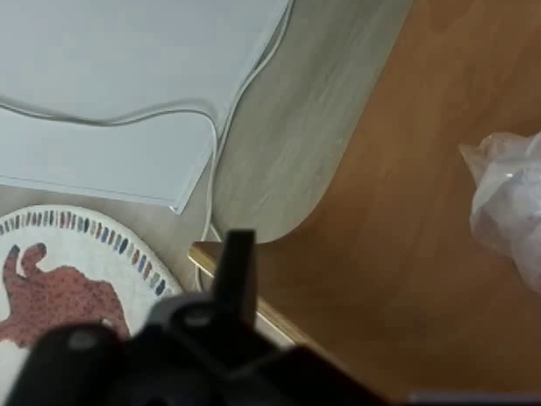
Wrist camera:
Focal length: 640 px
Prompt: Figure out whether the spot at (3, 83) or the spot at (35, 318) is nearer the camera.
Response: spot at (3, 83)

Prompt: Tell me if the spot at (238, 10) is farther away than the spot at (446, 129).
Response: Yes.

Prompt: What's the camera's distance to the spot at (190, 288) in meters?
Response: 1.39

Prompt: Does the spot at (352, 54) fall at a range of less than 0.87 m from the camera?
Response: No.

Prompt: Can you tell how far the spot at (250, 59) is from the camera in meters?
Response: 1.33

Prompt: Please estimate how far the spot at (250, 59) lies from the spot at (238, 10). Measure in meters.
Response: 0.12

